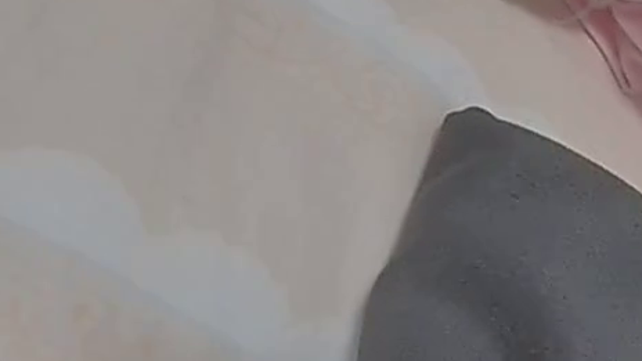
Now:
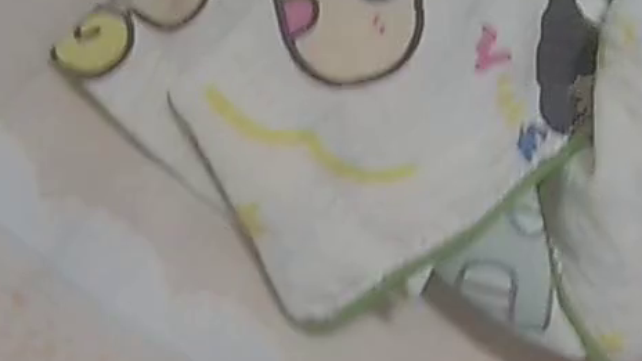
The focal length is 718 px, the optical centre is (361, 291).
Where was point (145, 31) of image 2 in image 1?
out of view
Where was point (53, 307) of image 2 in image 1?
out of view
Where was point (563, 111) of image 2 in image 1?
out of view
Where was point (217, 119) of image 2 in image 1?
out of view
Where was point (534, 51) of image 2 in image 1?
out of view
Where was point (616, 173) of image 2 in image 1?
out of view
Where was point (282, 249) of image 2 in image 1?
out of view
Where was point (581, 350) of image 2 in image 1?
out of view
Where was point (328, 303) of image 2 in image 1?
out of view
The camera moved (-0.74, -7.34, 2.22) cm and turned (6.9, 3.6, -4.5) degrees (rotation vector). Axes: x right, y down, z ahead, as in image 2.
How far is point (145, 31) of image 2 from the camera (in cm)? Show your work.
In image 1: out of view, so can't triangulate
Depth ≈ 12.8 cm
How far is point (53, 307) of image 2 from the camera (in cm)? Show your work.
In image 1: out of view, so can't triangulate
Depth ≈ 11.1 cm
